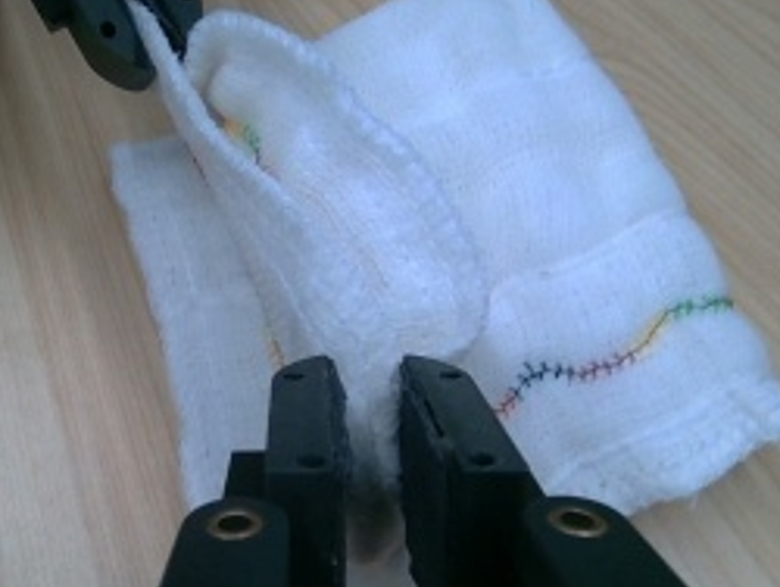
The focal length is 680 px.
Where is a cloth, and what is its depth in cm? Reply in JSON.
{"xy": [407, 198], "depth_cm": 11.3}
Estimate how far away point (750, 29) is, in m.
0.237
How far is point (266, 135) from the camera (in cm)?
12.5
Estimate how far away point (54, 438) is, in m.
0.151
